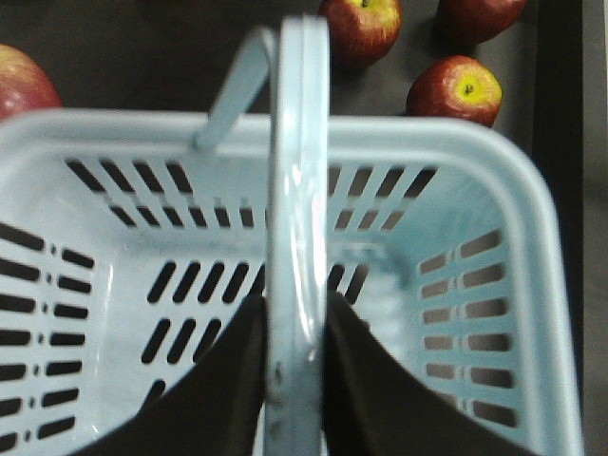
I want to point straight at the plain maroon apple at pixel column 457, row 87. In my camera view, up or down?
Go up.
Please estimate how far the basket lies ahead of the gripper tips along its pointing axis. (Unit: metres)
0.198m forward.
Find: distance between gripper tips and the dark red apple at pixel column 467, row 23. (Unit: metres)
About 0.425m.
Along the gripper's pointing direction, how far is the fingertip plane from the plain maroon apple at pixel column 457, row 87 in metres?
Approximately 0.290m.
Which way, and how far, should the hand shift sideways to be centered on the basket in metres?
From here, 0.101m left.
